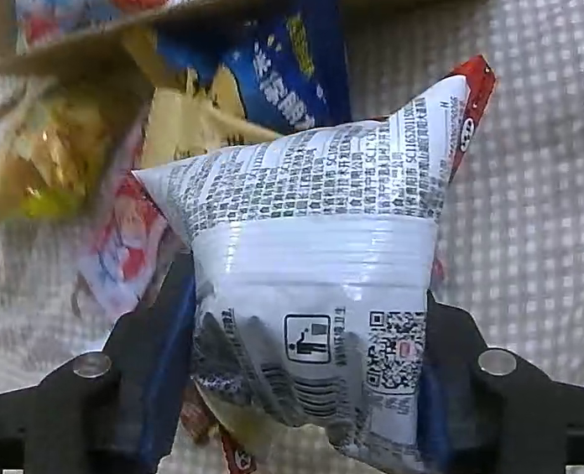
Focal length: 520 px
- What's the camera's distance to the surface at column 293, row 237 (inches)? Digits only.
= 3.8
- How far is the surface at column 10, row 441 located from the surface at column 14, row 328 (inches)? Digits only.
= 10.8
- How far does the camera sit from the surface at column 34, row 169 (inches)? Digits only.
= 9.6
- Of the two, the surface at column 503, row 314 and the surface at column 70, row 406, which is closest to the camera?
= surface at column 70, row 406
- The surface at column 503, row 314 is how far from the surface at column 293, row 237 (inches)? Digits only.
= 4.6
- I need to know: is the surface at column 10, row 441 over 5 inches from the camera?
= no
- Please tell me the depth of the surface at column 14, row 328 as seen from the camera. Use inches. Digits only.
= 12.0
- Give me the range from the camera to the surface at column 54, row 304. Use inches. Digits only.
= 11.3
